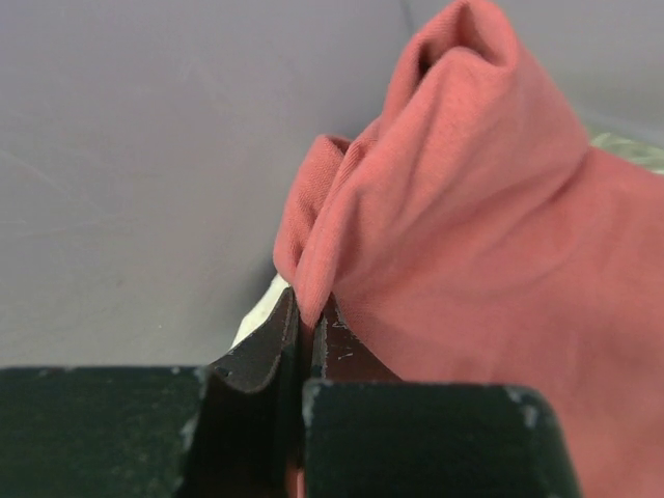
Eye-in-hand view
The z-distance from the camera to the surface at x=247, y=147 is 25 centimetres.
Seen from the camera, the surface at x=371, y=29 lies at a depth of 30 centimetres.
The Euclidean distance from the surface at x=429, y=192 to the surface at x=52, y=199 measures 16 centimetres.
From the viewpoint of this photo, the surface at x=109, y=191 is 19 centimetres away.
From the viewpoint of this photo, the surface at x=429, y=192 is 14 centimetres away.
